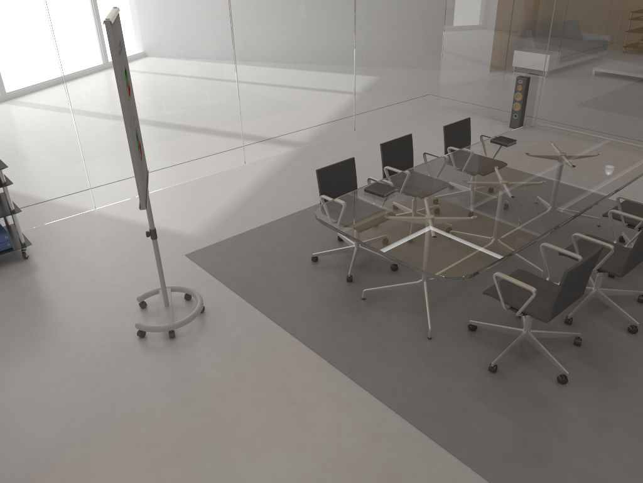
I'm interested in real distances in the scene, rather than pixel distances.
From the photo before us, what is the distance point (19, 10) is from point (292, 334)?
143 inches

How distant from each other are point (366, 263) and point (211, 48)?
3.06 m

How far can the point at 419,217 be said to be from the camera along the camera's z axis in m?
3.85

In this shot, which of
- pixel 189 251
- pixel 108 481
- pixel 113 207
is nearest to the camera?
pixel 108 481

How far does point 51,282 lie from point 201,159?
7.91ft

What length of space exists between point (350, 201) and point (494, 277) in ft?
4.03

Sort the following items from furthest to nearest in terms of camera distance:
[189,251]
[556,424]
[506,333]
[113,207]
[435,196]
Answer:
[113,207] > [189,251] > [435,196] > [506,333] > [556,424]

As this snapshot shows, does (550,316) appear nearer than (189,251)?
Yes

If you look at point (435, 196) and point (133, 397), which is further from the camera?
point (435, 196)

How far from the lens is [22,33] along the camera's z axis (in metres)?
4.83

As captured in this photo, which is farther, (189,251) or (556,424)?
(189,251)

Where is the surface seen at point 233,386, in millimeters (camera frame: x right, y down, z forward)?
(-545, 901, 3467)

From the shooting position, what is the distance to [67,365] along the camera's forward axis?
12.1 feet

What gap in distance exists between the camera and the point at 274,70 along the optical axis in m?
6.68

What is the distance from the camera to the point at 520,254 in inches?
189

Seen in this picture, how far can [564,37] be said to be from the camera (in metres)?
7.10

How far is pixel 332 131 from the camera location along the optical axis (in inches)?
301

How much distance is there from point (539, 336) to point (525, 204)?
0.94m

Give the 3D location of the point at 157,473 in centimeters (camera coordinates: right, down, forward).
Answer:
(-85, 121, 291)

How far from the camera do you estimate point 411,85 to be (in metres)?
8.40

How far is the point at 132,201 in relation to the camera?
19.6ft

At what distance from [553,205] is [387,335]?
1.50 metres

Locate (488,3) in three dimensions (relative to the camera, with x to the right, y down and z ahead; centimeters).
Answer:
(232, -330, 774)
